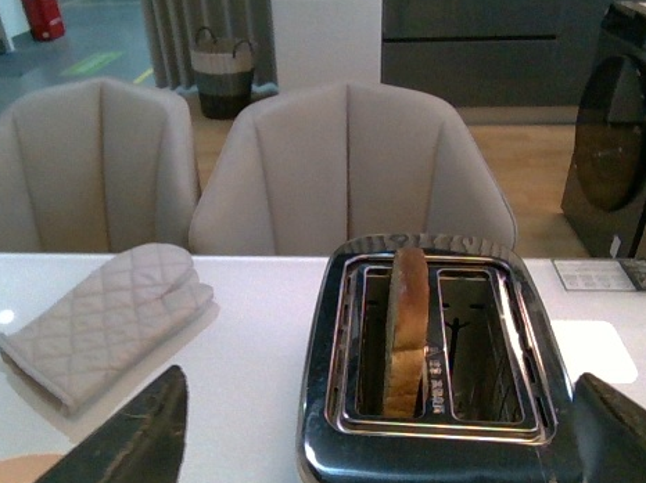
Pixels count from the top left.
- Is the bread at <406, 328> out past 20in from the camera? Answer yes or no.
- no
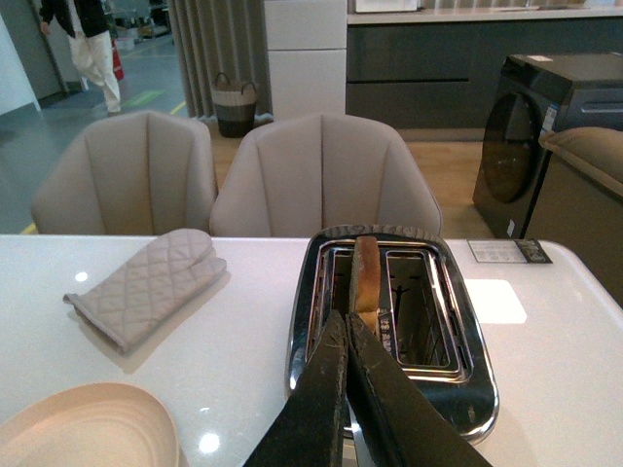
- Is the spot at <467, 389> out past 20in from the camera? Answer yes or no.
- no
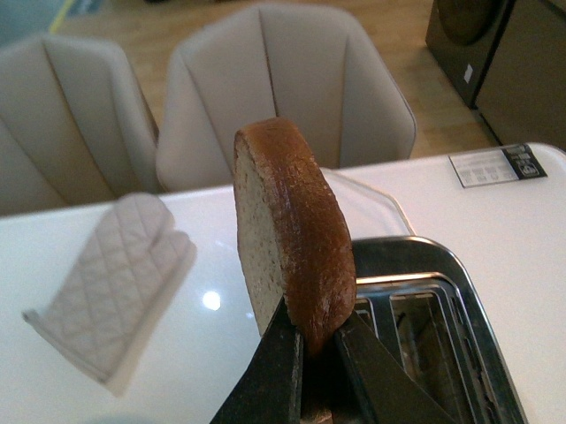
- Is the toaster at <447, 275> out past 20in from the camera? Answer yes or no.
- no
